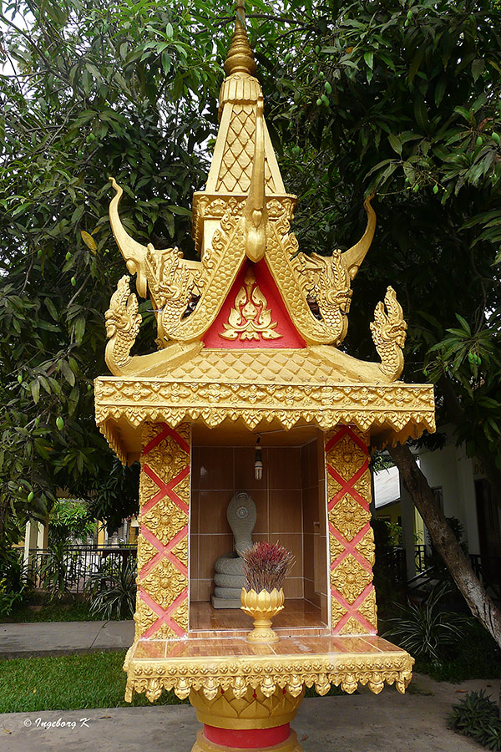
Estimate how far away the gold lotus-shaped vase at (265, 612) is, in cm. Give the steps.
Edge pixels: (262, 590), (262, 643)
Physical size ≈ 32.5 cm
Apparent size = 643 - 590 = 53 px
Focal length ≈ 620 px
Depth = focal length * physical size / apparent size = 620 * 32.5 / 53 = 380.2 cm
